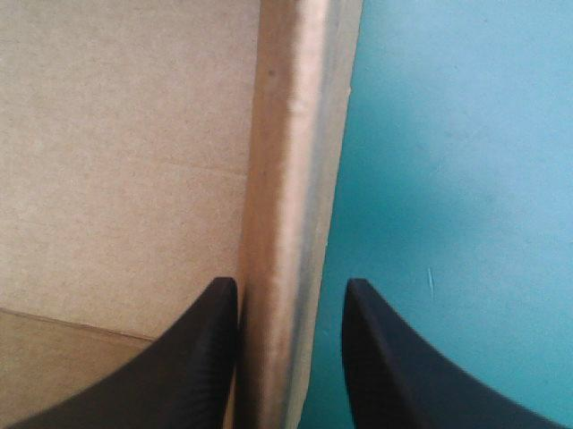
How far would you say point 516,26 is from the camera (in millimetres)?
147

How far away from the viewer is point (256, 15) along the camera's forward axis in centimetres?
15.8

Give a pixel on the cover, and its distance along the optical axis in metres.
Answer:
[465, 179], 0.160 metres

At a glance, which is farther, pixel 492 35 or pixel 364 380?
pixel 492 35

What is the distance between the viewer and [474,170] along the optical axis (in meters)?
0.158

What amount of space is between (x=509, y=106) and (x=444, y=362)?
0.105 m

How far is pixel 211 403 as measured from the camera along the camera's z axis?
88mm

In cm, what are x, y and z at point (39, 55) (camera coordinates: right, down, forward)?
(-9.7, -5.5, 17.7)

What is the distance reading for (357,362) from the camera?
10.2cm

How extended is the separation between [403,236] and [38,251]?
155mm

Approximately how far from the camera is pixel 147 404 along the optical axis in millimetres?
64

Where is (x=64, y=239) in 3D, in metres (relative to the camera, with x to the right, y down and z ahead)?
(-0.095, 0.020, 0.191)

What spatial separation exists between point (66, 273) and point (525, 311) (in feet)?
0.610

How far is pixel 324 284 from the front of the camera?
0.178m

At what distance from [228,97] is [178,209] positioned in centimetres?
4.9

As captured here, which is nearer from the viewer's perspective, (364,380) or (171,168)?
(364,380)

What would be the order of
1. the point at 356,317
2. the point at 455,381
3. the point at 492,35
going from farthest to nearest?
the point at 492,35 > the point at 356,317 > the point at 455,381

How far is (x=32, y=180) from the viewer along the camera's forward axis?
0.620 feet
